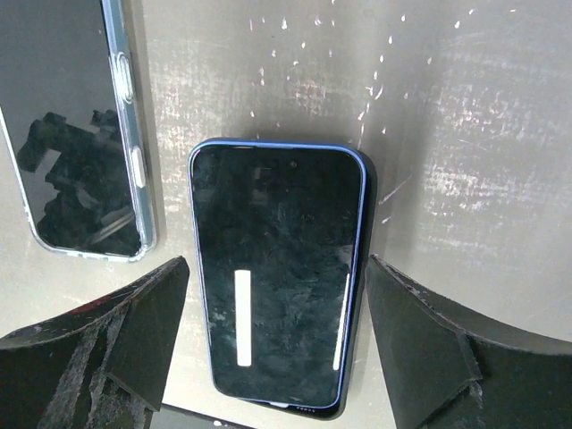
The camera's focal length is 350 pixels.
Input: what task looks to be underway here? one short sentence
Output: The gripper seems to be picking up or putting down a phone on a flat surface.
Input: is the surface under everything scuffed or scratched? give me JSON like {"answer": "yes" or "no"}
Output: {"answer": "yes"}
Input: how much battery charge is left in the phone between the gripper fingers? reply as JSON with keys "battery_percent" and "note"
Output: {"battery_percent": null, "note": "can't tell from the photo"}
